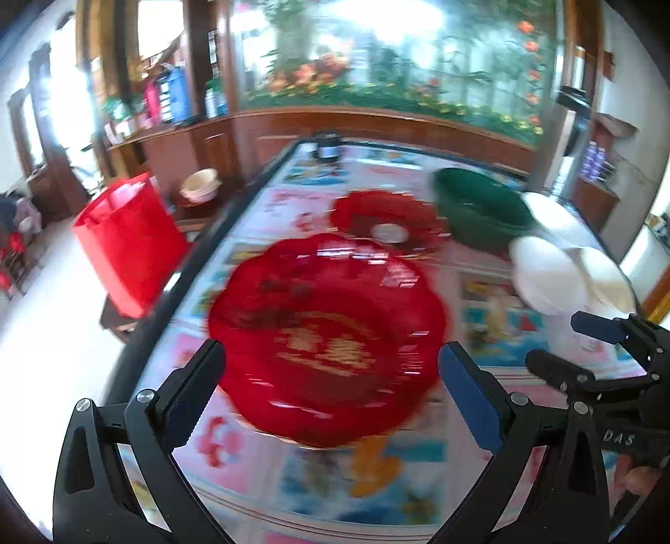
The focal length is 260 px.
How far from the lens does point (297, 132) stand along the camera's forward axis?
1.171 m

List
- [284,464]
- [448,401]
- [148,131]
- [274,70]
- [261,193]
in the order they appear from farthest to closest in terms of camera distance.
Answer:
[148,131]
[274,70]
[261,193]
[448,401]
[284,464]

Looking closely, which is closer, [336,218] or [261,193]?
[336,218]

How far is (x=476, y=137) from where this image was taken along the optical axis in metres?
1.009

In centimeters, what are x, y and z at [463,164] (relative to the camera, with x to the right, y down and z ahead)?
(33.0, -27.5, 54.6)

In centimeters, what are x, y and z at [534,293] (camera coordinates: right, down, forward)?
(22.3, 2.1, 22.0)

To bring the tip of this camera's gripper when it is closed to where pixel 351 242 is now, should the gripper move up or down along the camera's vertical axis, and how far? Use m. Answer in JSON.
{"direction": "up", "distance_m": 0.066}

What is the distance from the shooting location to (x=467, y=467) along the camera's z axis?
14.3 cm

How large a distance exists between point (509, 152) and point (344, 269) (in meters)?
1.343

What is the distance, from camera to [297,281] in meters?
0.260

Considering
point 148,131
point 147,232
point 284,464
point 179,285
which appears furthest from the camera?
point 148,131

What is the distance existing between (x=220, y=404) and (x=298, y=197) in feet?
1.078

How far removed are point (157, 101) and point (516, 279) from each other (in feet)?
6.461

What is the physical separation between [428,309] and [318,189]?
0.298 meters

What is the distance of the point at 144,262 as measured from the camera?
1.570 feet

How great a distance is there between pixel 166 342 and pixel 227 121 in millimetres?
1327

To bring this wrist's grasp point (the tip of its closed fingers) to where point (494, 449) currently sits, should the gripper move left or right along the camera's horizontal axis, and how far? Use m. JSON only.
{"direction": "right", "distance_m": 0.050}

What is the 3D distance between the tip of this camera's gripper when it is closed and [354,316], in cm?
11.9

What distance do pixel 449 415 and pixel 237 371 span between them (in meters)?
0.179

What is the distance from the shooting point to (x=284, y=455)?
0.518 feet

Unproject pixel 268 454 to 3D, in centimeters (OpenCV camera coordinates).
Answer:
(-4.9, 13.8, 15.8)

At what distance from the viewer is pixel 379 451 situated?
0.530 ft

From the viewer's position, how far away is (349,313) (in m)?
0.250

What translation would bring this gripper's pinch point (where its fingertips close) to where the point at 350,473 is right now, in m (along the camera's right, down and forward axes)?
(0.014, 0.113, 0.019)

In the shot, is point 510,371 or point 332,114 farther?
point 332,114

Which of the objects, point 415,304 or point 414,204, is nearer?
point 415,304

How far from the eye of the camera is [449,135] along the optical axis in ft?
3.417
